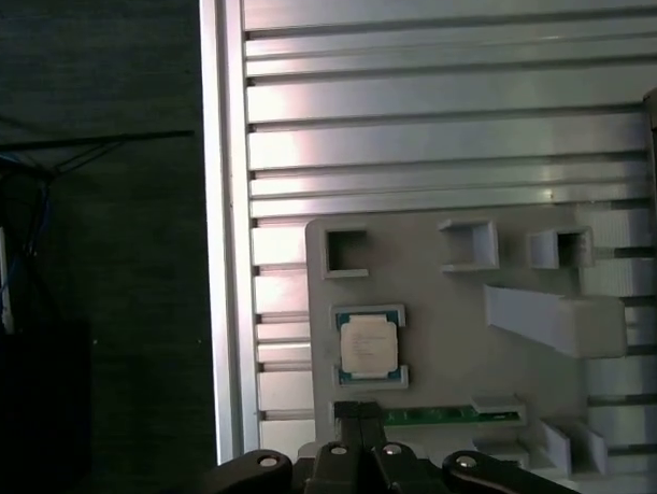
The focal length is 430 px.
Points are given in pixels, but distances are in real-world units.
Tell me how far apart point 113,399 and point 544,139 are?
1256 millimetres

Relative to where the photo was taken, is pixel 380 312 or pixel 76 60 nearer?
pixel 380 312

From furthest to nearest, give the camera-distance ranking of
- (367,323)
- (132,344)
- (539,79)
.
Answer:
(132,344) → (539,79) → (367,323)

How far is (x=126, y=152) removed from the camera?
1227 millimetres

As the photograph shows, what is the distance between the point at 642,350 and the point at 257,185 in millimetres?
342

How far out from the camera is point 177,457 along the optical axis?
117.2 cm

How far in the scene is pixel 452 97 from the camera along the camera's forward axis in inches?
13.95

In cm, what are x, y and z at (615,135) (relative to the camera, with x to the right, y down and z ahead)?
(23.6, -9.2, 34.8)

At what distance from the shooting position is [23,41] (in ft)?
4.154

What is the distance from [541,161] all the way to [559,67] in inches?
3.18

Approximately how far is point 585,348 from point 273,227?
239 millimetres

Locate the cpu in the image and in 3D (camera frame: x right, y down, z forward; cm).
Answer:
(369, 347), at (3.1, 7.7, 32.6)

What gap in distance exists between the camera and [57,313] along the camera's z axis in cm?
119.0

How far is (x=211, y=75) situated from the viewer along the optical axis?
362 millimetres

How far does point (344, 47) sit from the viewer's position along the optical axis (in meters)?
0.360

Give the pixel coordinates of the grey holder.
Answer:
[452,312]

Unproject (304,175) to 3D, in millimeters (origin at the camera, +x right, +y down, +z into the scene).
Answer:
(-20, -59, 358)

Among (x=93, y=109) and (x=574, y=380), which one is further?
(x=93, y=109)

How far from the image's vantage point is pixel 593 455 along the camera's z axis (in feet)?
0.993
